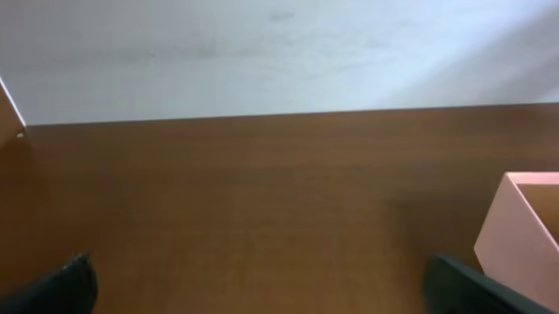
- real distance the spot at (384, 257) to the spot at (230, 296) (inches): 6.4
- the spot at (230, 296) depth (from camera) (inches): 13.3
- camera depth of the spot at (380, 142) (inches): 21.0
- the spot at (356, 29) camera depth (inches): 20.9
